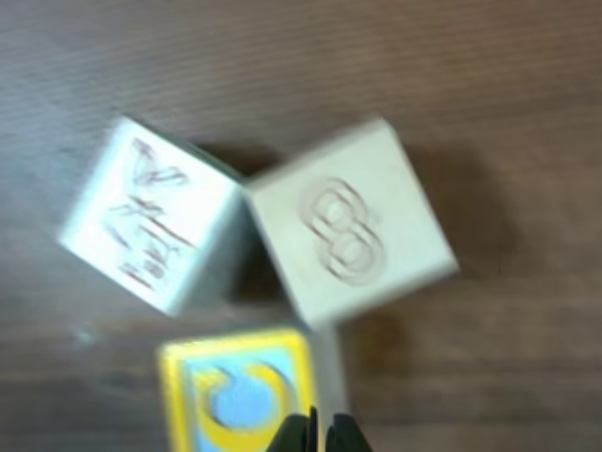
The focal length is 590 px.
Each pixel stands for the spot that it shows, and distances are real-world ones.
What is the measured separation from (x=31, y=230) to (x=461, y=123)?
0.114 meters

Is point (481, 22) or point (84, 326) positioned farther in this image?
point (84, 326)

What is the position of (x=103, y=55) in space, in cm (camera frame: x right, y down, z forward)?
(-5.1, -4.5, 15.4)

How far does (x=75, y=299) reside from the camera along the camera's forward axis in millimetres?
154

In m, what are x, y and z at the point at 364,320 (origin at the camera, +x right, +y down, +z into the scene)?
(0.015, 0.022, 0.136)

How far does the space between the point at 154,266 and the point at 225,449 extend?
38mm

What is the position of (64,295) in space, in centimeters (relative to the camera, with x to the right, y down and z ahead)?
(-6.2, 1.8, 15.5)

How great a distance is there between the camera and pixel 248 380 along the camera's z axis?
11.1 cm

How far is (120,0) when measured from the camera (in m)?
0.154

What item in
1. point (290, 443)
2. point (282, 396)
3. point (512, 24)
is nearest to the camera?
point (290, 443)

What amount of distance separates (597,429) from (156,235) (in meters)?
0.102

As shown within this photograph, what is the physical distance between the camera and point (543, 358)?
0.416ft

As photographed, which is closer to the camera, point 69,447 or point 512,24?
point 512,24

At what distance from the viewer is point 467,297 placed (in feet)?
0.429

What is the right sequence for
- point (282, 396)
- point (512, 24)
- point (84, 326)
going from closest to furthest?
point (282, 396) → point (512, 24) → point (84, 326)

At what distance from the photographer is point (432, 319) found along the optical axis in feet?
0.435

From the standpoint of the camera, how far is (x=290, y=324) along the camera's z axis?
0.140 metres

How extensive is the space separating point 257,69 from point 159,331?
70 millimetres

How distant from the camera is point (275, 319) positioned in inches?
5.56

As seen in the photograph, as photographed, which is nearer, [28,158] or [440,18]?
[440,18]

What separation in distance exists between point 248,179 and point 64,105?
0.056 metres

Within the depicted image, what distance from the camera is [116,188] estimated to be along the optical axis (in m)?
0.119

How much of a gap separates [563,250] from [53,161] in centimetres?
12.9
